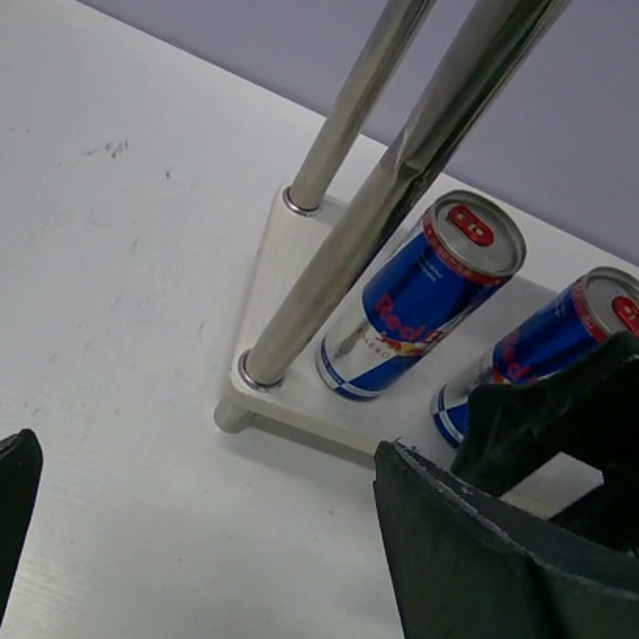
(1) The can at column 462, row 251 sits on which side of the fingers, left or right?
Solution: Should be right.
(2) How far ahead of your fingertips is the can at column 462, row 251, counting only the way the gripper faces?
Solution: I'd say 14.5 cm.
